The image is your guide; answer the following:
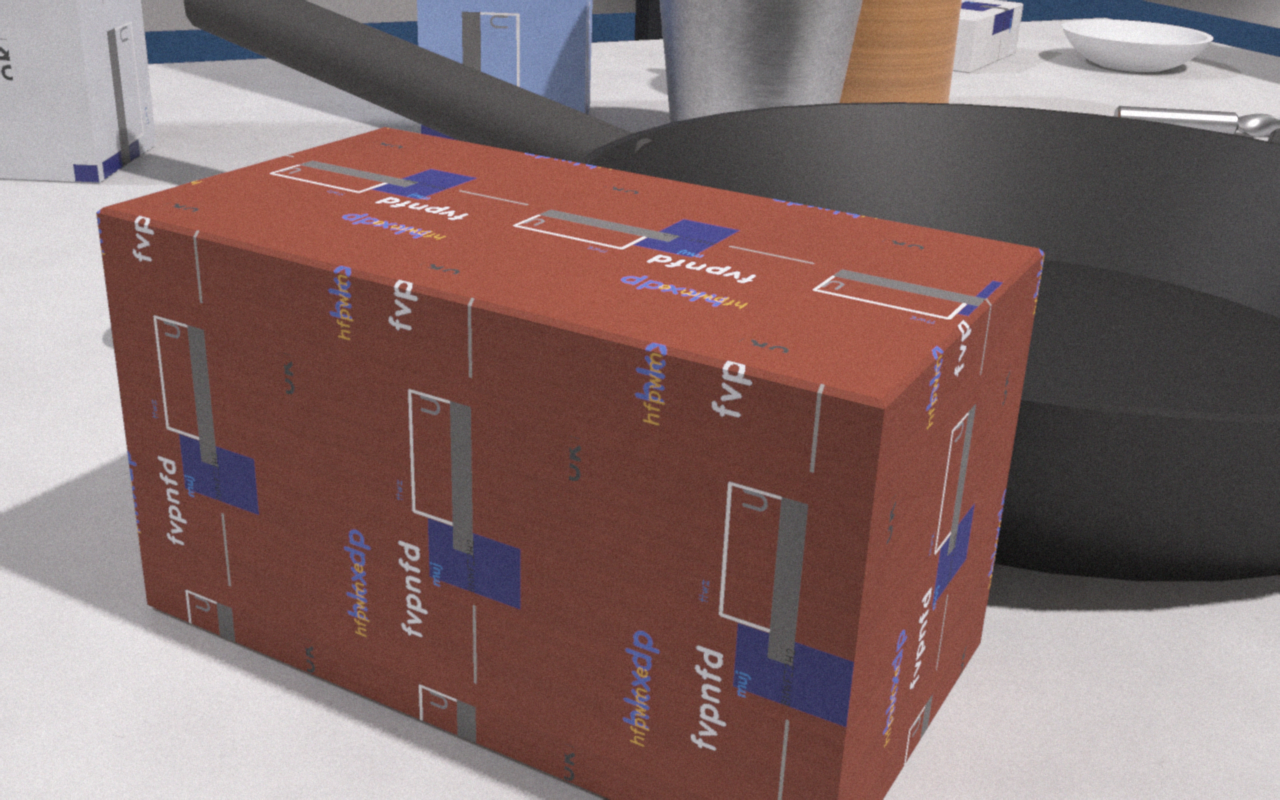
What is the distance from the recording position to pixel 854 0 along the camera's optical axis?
491 millimetres

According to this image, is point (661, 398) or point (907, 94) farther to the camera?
point (907, 94)

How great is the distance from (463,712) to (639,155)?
21.0 centimetres

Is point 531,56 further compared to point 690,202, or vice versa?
point 531,56

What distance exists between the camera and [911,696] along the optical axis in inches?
8.01

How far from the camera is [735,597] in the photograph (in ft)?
0.580

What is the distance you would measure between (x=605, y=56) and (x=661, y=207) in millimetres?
535

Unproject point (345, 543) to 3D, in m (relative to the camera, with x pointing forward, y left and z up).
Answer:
(0.211, 0.045, -0.022)

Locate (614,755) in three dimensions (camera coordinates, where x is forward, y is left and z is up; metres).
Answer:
(0.198, 0.004, -0.051)

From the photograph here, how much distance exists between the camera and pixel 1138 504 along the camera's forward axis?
0.802ft

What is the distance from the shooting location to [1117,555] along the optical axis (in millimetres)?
258

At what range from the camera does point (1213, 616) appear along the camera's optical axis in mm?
254

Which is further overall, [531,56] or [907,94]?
[907,94]

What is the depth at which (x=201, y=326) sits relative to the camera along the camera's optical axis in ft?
0.690

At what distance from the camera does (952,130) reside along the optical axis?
1.439 feet

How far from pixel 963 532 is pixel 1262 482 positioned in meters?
0.066

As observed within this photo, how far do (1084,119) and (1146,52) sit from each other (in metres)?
0.336
